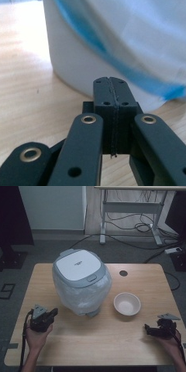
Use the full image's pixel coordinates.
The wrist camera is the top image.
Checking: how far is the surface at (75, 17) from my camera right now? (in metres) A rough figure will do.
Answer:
0.15 m.
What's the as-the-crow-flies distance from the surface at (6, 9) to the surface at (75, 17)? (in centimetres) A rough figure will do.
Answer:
31 cm.
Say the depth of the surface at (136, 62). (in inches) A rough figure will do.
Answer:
6 in.
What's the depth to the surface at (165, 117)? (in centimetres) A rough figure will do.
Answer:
22 cm.
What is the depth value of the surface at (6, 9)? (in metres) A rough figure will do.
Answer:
0.38 m.
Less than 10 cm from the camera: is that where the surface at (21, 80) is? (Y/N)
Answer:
N.
